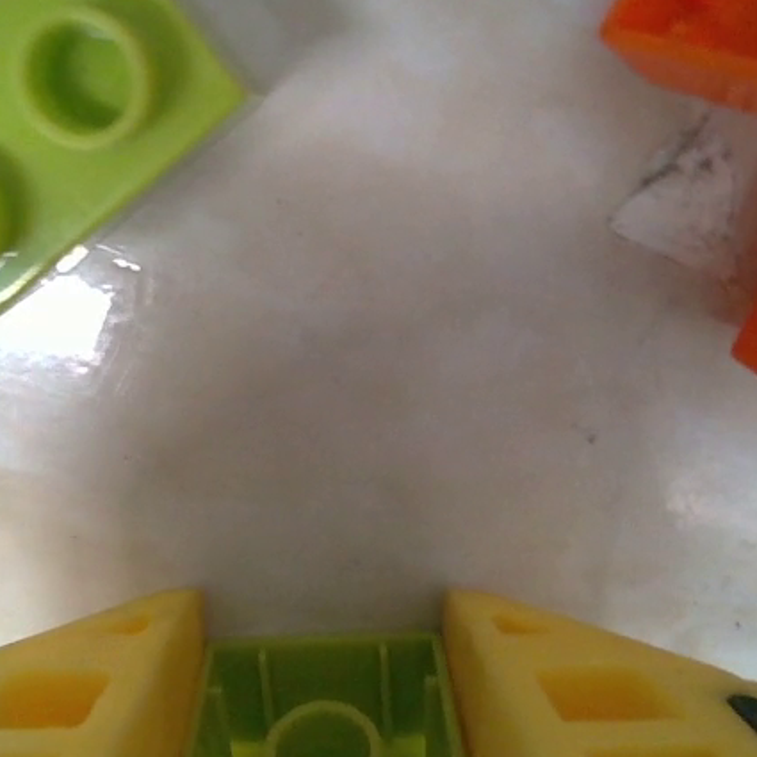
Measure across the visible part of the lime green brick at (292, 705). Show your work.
True span ~ 3.0 cm
Edge pixels: (202, 705), (451, 705)
Span in pixels = 451 - 202 = 249 px
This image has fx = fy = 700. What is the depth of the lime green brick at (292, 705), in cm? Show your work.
Depth = focal length * true span / span in pixels = 700 * 3.0 / 249 = 8.4 cm
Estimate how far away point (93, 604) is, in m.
0.091
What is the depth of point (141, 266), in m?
0.075
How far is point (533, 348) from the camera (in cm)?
7.8
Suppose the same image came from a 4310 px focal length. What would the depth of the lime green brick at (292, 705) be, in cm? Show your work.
Depth = focal length * true span / span in pixels = 4310 * 3.0 / 249 = 51.9 cm
